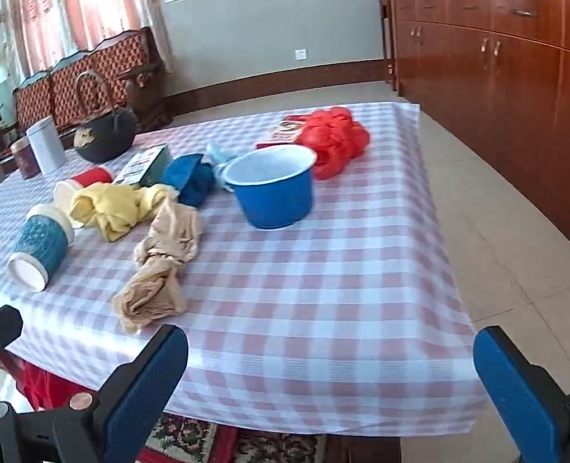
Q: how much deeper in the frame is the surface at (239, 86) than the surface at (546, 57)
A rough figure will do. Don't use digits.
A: One hundred ninety-four centimetres.
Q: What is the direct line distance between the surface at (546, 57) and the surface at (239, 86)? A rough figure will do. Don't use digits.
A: Two hundred thirty-five centimetres.
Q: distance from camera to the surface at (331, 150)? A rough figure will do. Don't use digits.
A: Thirty-six centimetres.
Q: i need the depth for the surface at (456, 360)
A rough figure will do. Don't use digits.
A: Eighteen centimetres.
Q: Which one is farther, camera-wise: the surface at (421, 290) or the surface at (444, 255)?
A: The surface at (444, 255).
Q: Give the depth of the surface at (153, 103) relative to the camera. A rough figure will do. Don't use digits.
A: Two hundred thirty-six centimetres.
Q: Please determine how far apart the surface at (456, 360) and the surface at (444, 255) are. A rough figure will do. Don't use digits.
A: Thirteen centimetres.
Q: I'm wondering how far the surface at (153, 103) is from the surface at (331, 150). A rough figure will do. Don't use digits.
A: Two hundred forty-four centimetres.
